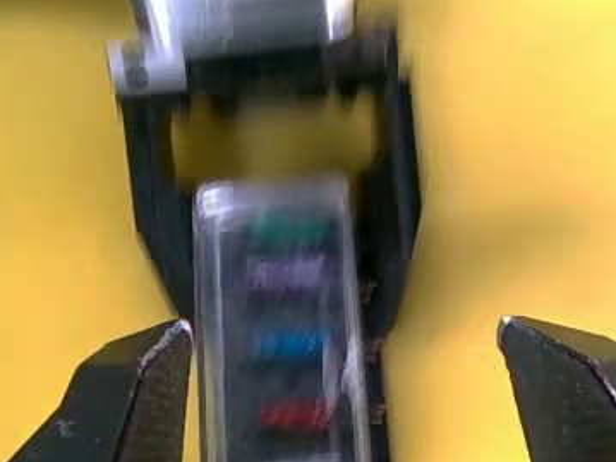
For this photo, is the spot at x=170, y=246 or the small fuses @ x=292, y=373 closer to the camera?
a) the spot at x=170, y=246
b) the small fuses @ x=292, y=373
b) the small fuses @ x=292, y=373
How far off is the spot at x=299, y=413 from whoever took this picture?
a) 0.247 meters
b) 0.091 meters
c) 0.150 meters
c) 0.150 meters
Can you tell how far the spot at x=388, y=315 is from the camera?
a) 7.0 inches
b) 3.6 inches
a) 7.0 inches
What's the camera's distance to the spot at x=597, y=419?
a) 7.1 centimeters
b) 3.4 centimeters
a) 7.1 centimeters
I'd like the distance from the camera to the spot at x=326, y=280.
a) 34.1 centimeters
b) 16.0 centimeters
b) 16.0 centimeters
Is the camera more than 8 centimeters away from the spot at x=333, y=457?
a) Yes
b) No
a) Yes
